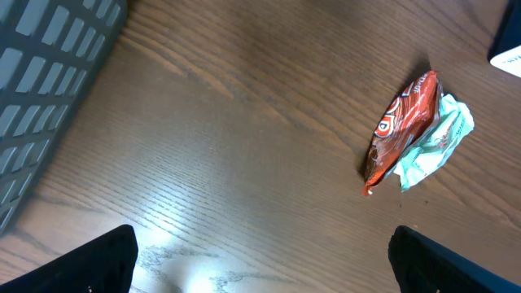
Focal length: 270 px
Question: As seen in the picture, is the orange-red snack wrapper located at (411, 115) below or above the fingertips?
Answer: above

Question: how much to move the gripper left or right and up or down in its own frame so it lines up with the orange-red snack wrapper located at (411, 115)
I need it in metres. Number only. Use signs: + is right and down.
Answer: (0.176, 0.030)

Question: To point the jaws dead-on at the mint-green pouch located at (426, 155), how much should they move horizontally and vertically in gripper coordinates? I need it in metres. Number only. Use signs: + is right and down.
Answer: (0.188, 0.069)

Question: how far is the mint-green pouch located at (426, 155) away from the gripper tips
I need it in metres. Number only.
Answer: 0.280

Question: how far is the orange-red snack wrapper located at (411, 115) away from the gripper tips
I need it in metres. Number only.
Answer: 0.288

